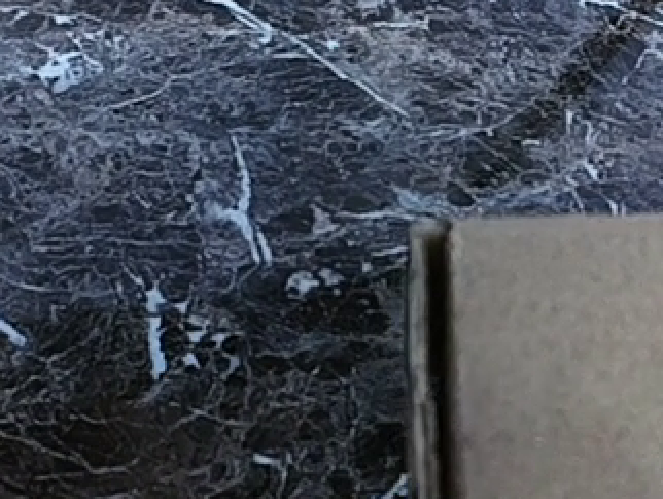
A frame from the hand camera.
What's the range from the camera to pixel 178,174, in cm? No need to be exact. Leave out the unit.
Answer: 32
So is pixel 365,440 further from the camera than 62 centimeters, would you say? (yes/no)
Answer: No
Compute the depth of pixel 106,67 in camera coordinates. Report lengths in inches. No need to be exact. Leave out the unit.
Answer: 13
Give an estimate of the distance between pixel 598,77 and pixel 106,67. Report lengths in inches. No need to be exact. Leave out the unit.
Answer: 14
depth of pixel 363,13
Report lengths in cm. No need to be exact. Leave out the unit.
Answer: 43
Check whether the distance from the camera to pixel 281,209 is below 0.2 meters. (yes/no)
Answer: No
